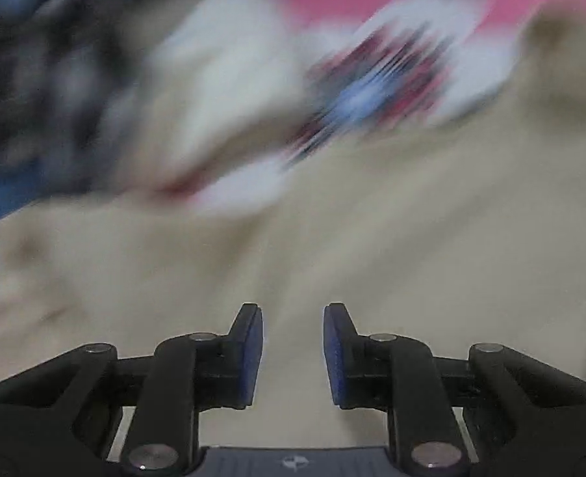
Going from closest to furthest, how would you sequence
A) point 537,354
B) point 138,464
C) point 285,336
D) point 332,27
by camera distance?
point 138,464 < point 537,354 < point 285,336 < point 332,27

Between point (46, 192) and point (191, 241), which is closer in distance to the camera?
point (191, 241)

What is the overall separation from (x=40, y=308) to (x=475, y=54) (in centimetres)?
35.9

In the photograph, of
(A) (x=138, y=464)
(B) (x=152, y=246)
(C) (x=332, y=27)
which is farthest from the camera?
(C) (x=332, y=27)

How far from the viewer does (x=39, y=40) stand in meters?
0.301

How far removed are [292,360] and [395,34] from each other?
0.817 feet

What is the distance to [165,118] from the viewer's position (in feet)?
1.082

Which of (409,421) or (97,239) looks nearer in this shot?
(409,421)

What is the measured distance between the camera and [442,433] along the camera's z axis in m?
0.064

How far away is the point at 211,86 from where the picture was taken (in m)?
0.333

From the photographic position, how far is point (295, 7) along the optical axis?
436mm

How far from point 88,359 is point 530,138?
0.200 m

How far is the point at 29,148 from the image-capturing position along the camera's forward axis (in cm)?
34.0

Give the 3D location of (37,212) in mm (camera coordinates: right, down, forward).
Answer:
(-207, -18, 354)

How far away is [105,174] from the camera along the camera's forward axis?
0.322m

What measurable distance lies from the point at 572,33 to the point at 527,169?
0.065 meters

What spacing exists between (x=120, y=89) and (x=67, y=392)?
0.923 ft

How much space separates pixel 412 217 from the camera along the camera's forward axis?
0.725 feet

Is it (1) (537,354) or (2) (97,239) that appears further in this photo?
(2) (97,239)

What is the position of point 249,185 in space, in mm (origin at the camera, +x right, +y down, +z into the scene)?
(-30, -37, 336)

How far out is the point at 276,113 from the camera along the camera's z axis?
0.330 m

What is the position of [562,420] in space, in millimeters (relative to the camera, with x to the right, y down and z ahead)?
(42, 30, 65)

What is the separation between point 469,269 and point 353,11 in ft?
0.912
